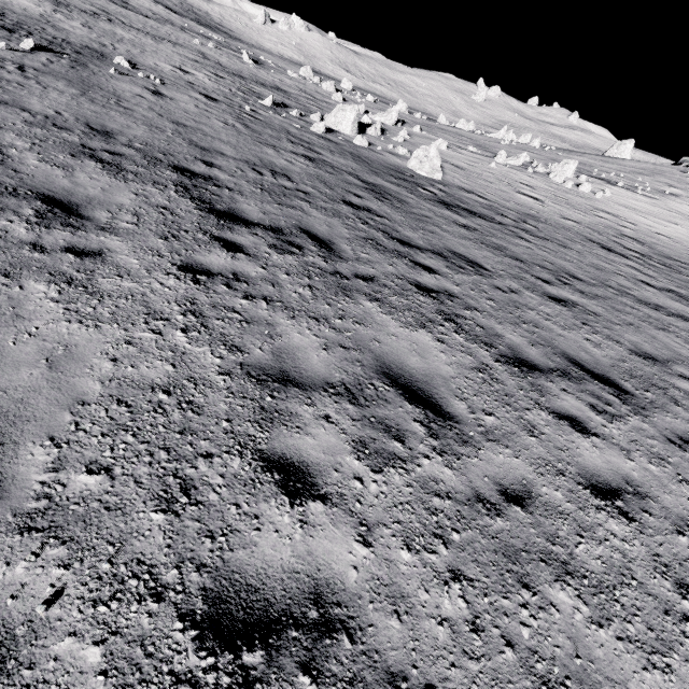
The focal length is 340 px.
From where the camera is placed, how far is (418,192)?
13.0 m

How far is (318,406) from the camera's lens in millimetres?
3625

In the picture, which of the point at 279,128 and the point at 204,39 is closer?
the point at 279,128

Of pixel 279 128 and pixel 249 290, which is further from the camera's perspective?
pixel 279 128

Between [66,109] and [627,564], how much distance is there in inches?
513

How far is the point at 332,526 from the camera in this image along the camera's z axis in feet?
8.95

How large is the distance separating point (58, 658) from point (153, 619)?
0.43 meters

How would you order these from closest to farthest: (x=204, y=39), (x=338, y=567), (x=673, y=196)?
(x=338, y=567)
(x=673, y=196)
(x=204, y=39)

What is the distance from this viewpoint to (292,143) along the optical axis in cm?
1282

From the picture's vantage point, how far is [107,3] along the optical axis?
29.0 meters

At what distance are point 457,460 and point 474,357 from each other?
2.12m

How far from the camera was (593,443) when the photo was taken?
4629mm

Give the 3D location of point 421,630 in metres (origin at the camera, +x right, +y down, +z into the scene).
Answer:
(0.53, 1.98, 2.38)

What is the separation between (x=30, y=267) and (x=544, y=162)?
36649mm

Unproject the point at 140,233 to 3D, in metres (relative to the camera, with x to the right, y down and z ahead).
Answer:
(-3.02, -1.65, 5.10)

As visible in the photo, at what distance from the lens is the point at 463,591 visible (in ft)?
8.74

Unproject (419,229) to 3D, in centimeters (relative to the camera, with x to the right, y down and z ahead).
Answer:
(207, -317, 952)

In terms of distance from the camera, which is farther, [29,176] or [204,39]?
[204,39]

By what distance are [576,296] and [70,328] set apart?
10677 mm

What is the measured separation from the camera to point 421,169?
1591 centimetres

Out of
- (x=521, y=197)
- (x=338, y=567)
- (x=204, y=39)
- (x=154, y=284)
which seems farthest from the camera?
(x=204, y=39)

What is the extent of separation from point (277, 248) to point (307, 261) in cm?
58

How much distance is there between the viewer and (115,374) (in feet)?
10.4
